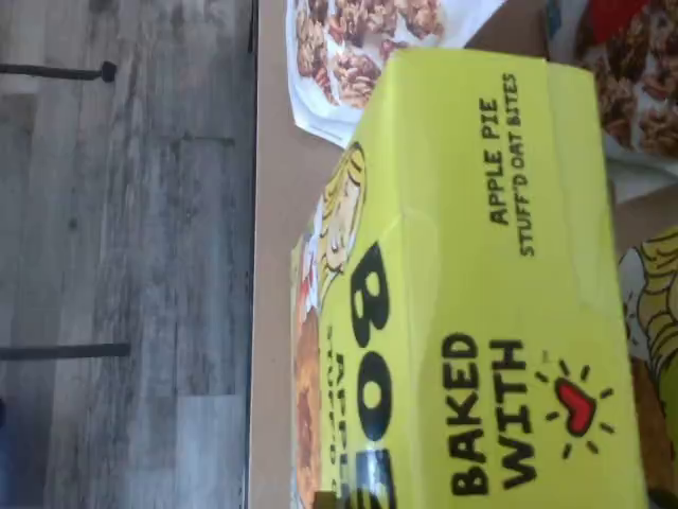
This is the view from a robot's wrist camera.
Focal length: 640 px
1. What distance separates the floor at (118,256) from the camera? Tell me briefly.
That's 99.5 centimetres.
2. Tell me how far into the scene the surface at (525,445) sits, measured from the camera. Tell me briefly.
About 11.7 centimetres.
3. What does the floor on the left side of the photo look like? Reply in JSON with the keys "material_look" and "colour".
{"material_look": "wood planks", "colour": "grey"}
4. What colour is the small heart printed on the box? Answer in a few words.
Red with black outline
5. How far would I have to move to get from the surface at (470,288) to the floor at (118,256) in a straight line? Tell me briefly.
That's roughly 95.1 centimetres.
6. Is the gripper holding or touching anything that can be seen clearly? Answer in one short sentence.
No gripper fingers are clearly visible, so it's not plain whether anything is being held or touched.
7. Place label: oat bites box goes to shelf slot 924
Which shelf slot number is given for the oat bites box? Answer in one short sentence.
The oat bites box goes to shelf slot 924.
8. If I'm looking through this camera, how far away is the surface at (557,250)? Tell me briefly.
The depth is 12.9 centimetres.
